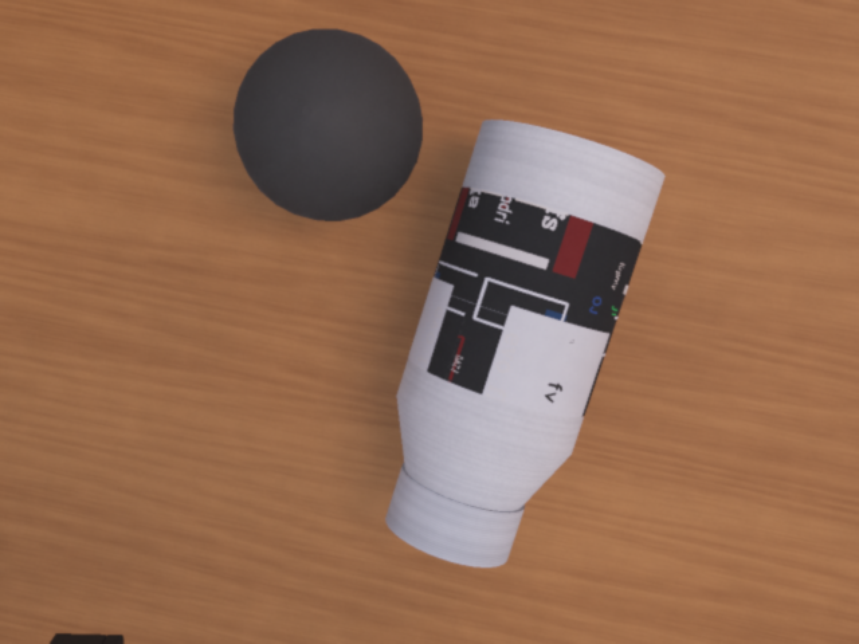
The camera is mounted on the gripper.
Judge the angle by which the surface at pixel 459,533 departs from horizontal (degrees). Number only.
8
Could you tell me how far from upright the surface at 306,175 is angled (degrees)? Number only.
53
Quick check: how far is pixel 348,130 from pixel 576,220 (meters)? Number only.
0.050
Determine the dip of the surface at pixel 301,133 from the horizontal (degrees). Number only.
10
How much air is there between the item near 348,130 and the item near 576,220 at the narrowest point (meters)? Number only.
0.012
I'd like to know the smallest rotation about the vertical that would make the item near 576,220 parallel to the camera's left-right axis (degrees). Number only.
73
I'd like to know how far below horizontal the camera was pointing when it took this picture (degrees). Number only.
83
